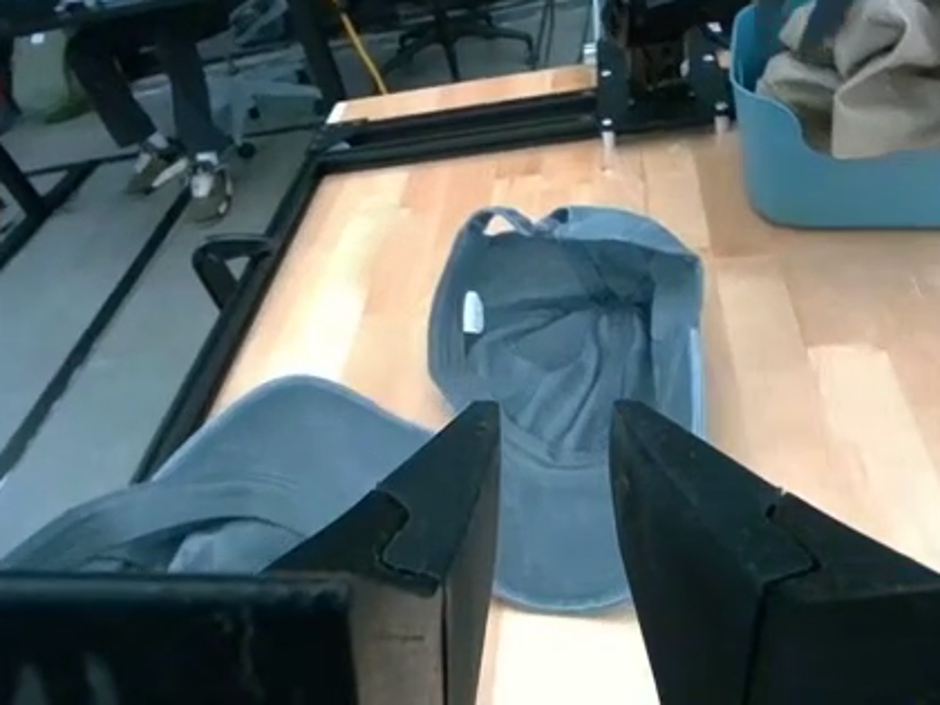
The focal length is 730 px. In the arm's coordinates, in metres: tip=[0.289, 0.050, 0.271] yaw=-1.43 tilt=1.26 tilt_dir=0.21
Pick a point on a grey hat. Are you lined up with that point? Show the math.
Grey hat: pixel (562, 336)
Where the gripper would land if lowered straight down: below the image
Offset right in the image ≈ -0.014 m
Offset up in the image ≈ 0.321 m
Image right, in the arm's axes = (cos(yaw), sin(yaw)) = (cos(-1.43), sin(-1.43)) = (0.140, -0.990)
Image up, in the arm's axes = (-sin(yaw), cos(yaw)) = (0.990, 0.140)
Move = offset right * image right + offset up * image up = -0.014 * (0.140, -0.990) + 0.321 * (0.990, 0.140) = (0.316, 0.059) m
New position = tip + move = (0.289, 0.050) + (0.316, 0.059) = (0.605, 0.109) m
Length of the move = sqrt(0.316^2 + 0.059^2) = 0.321 m
Lined up (within 0.02 m)? 0.321 >= 0.02, so no
